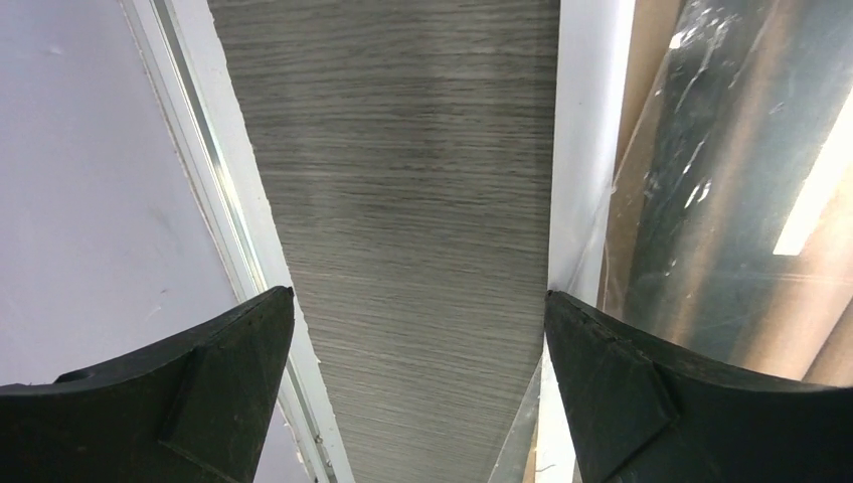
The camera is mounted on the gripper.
how far is the aluminium rail seen at (201, 151) off the gripper centerline, left or right?
[A] right 96 millimeters [B] left 96 millimeters
[B] left 96 millimeters

how much further forward from the gripper tips to the aluminium rail seen at (201, 151)
[A] 147 millimeters [B] 304 millimeters [C] 71 millimeters [D] 35 millimeters
[C] 71 millimeters

